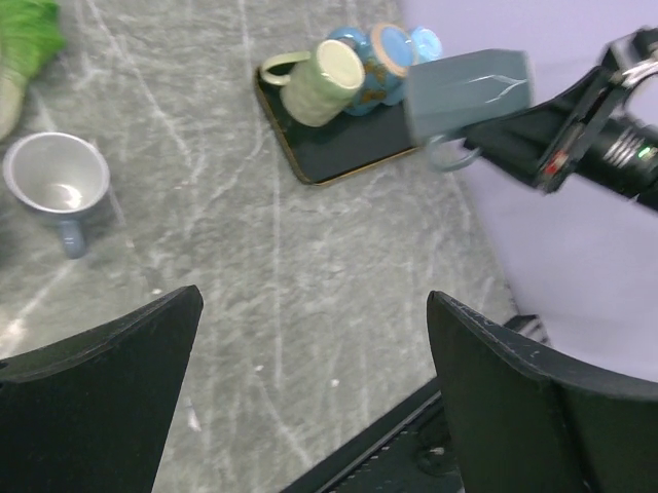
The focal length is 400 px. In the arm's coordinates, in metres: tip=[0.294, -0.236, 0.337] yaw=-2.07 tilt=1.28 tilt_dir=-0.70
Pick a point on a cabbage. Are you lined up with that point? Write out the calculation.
Cabbage: pixel (31, 36)
Going straight down, the gripper lands at: (143, 353)
Gap right in the picture ≈ -0.149 m
Gap up in the picture ≈ 0.258 m
Picture right, in the arm's axes = (cos(yaw), sin(yaw)) = (cos(-2.07), sin(-2.07)) = (-0.479, -0.878)
Picture up, in the arm's axes = (-sin(yaw), cos(yaw)) = (0.878, -0.479)
Move = gap right × picture right + gap up × picture up = -0.149 × (-0.479, -0.878) + 0.258 × (0.878, -0.479) = (0.298, 0.007) m
Target = tip + move = (0.294, -0.236) + (0.298, 0.007) = (0.592, -0.229) m
Length of the move = √(0.298² + 0.007²) = 0.298 m
Lined up (within 0.02 m)? 0.298 ≥ 0.02, so no
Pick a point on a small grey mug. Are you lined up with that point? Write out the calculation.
Small grey mug: pixel (53, 169)
Going straight down, the gripper lands at: (143, 353)
Gap right in the picture ≈ -0.110 m
Gap up in the picture ≈ 0.155 m
Picture right, in the arm's axes = (cos(yaw), sin(yaw)) = (cos(-2.07), sin(-2.07)) = (-0.479, -0.878)
Picture up, in the arm's axes = (-sin(yaw), cos(yaw)) = (0.878, -0.479)
Move = gap right × picture right + gap up × picture up = -0.110 × (-0.479, -0.878) + 0.155 × (0.878, -0.479) = (0.189, 0.022) m
Target = tip + move = (0.294, -0.236) + (0.189, 0.022) = (0.483, -0.214) m
Length of the move = √(0.189² + 0.022²) = 0.190 m
Lined up (within 0.02 m)? 0.190 ≥ 0.02, so no
